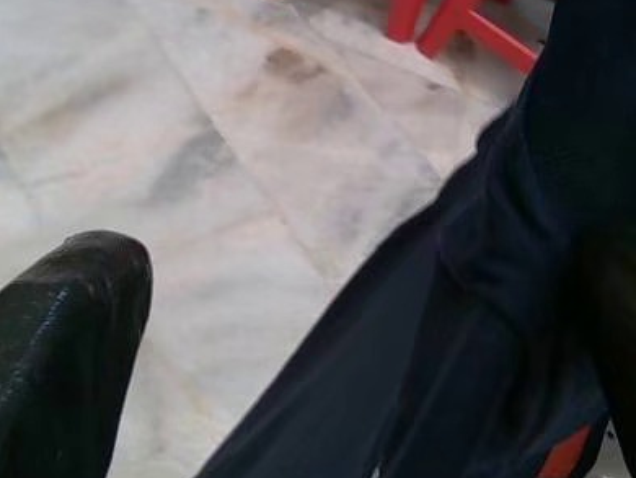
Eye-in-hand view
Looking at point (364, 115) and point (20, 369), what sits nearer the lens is point (20, 369).
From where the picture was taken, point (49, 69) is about 108 centimeters away.
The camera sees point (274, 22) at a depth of 131 centimeters.
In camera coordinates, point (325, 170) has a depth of 114 centimeters.
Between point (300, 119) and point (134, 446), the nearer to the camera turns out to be point (134, 446).
